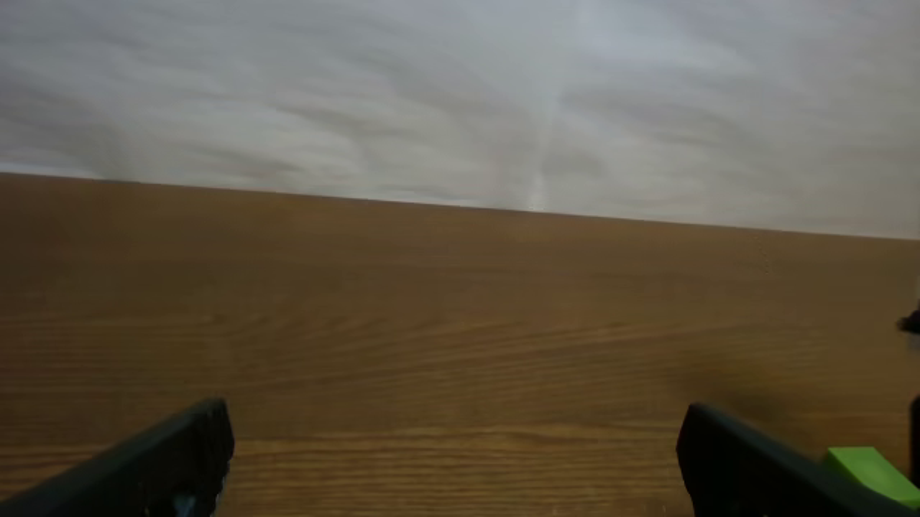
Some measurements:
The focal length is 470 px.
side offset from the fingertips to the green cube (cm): right 28.5
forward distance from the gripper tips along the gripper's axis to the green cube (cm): 18.3
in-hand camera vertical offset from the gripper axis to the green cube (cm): down 20.7
